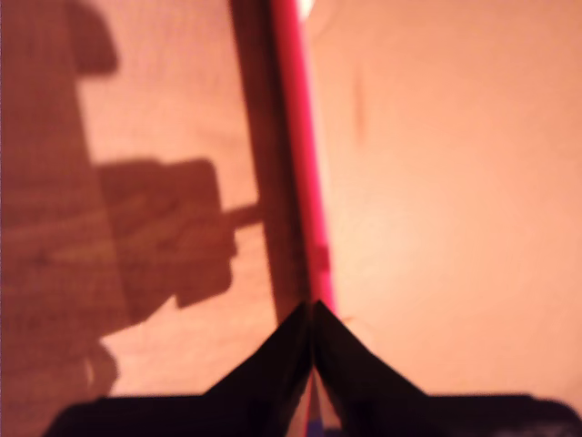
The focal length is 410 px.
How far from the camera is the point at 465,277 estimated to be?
10.30 inches

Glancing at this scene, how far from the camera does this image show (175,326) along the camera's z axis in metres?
0.20

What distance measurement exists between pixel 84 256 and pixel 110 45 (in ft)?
0.29

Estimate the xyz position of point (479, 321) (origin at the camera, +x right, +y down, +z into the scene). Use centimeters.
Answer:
(11.6, 6.2, 26.9)

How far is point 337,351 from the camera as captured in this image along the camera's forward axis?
97 millimetres

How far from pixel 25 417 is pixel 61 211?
8.6 cm

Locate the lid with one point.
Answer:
[300, 155]

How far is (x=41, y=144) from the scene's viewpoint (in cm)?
16.2

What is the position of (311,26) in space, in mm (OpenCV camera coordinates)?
(5, -102, 210)

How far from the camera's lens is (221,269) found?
0.685 feet

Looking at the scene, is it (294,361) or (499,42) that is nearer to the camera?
(294,361)

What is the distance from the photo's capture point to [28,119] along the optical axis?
0.520 ft

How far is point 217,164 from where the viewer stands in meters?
0.20

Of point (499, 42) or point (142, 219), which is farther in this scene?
point (499, 42)

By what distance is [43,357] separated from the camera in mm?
170

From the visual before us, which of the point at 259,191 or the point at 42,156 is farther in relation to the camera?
the point at 259,191

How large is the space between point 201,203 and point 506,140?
0.615ft

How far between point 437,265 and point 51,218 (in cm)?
20.6
